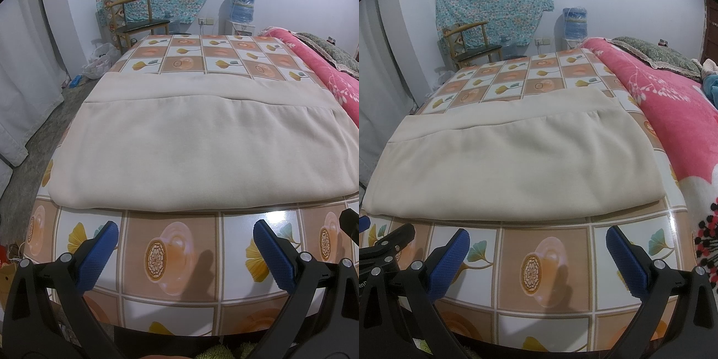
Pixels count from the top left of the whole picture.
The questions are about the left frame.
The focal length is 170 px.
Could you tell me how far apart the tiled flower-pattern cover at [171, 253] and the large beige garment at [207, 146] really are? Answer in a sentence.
The large beige garment at [207, 146] lies at a distance from the tiled flower-pattern cover at [171, 253] of about 117mm.

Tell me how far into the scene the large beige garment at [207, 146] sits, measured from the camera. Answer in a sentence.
Seen from the camera, the large beige garment at [207, 146] lies at a depth of 177mm.

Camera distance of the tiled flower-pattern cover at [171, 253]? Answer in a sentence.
In camera coordinates, the tiled flower-pattern cover at [171, 253] has a depth of 155mm.

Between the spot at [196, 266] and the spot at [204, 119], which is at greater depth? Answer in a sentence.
Of the spot at [196, 266] and the spot at [204, 119], the camera is farther from the spot at [204, 119].

